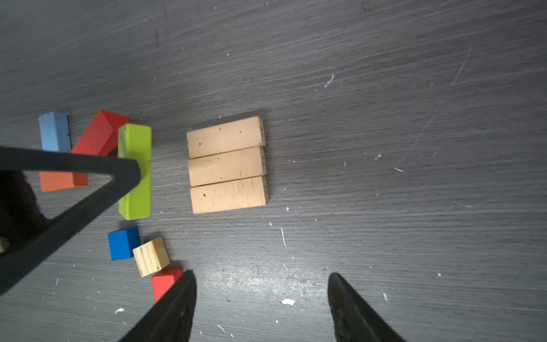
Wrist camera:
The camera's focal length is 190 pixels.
Sliding the tan cube seen at [151, 253] over to the orange block seen at [55, 181] would move it in the image in this vertical direction: up.
The orange block seen at [55, 181], compared to the tan cube seen at [151, 253], appears on the left side in the image.
The side of the image the orange block seen at [55, 181] must move toward to reach the red cube seen at [166, 277] is the right.
To be horizontally centred in the photo, the blue cube seen at [124, 240] would need to move right.
